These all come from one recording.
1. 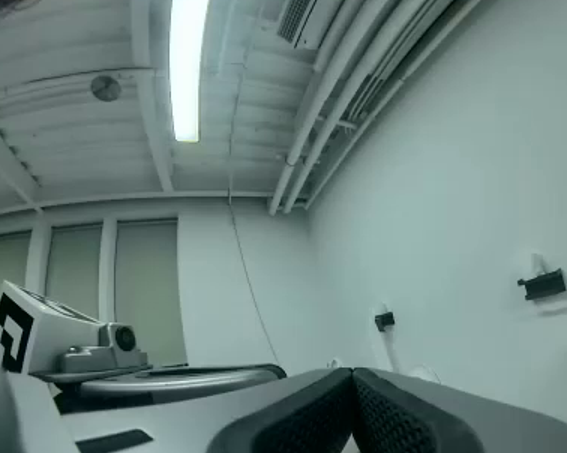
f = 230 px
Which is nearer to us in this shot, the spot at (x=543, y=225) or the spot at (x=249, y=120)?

The spot at (x=543, y=225).

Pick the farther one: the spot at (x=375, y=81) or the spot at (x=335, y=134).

The spot at (x=335, y=134).

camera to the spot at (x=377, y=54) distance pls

Approximately 113cm.

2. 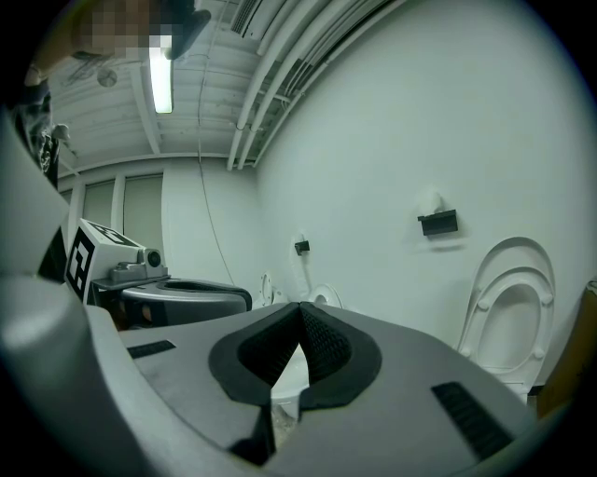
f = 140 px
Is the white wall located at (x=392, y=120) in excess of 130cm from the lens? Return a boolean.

False

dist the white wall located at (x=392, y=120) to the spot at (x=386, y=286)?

Approximately 99cm.

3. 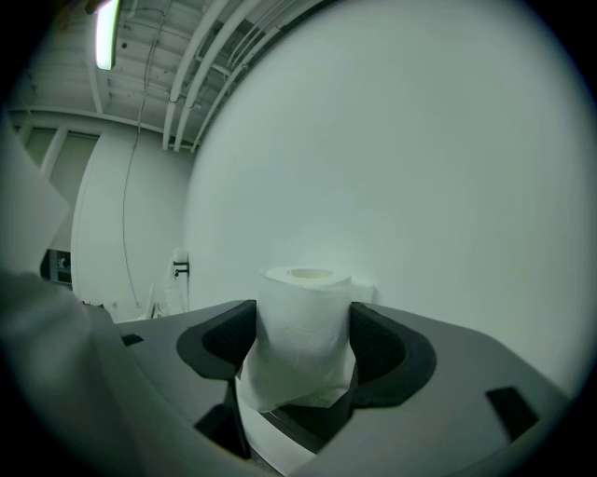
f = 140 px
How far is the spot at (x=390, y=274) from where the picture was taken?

Approximately 12cm.

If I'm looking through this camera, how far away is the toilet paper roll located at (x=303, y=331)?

Approximately 7cm.

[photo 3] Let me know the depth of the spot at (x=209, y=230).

Approximately 52cm.

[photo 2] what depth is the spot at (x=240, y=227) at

Approximately 213cm.

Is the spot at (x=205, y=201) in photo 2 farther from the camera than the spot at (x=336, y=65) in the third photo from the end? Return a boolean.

True

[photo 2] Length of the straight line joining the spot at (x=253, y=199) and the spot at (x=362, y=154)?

Approximately 192cm.

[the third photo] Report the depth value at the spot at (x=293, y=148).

Approximately 23cm.

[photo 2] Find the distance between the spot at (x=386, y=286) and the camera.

Approximately 77cm.

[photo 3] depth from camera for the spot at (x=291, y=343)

Approximately 7cm.

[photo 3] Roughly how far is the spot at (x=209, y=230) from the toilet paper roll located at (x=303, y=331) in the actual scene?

Approximately 58cm.

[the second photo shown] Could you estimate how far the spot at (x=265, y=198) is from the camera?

Approximately 210cm.

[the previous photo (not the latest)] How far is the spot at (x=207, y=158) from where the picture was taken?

Approximately 199cm.

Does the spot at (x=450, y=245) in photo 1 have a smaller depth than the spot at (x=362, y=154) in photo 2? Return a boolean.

False

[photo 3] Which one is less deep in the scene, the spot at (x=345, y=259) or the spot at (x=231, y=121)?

The spot at (x=345, y=259).

